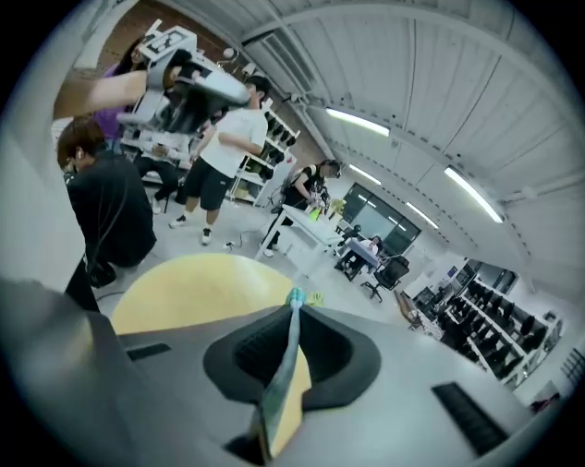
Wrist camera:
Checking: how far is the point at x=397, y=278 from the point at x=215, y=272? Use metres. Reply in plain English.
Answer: Approximately 3.58 meters.
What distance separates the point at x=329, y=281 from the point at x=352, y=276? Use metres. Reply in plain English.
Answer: Roughly 0.85 meters.
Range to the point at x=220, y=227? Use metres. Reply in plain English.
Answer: Somewhere near 1.85 meters.
